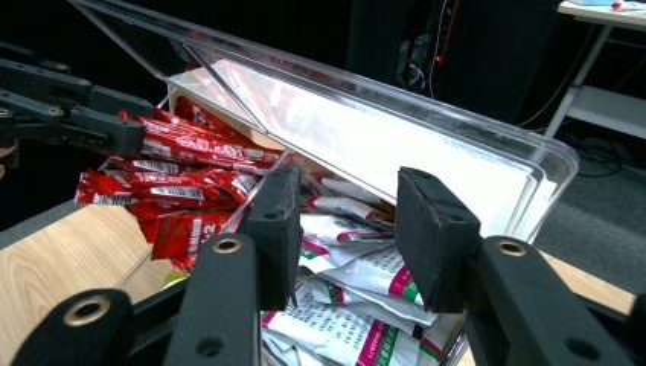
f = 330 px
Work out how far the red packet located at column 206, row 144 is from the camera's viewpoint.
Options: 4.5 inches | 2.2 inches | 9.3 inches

9.3 inches

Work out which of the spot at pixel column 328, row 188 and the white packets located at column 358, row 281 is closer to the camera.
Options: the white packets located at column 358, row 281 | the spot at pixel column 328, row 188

the white packets located at column 358, row 281

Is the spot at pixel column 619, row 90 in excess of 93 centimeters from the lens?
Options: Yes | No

Yes

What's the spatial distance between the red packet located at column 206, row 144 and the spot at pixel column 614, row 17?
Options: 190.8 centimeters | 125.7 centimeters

125.7 centimeters

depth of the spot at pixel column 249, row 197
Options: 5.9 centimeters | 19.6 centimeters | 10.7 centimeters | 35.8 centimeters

19.6 centimeters

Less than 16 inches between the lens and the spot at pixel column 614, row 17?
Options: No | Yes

No

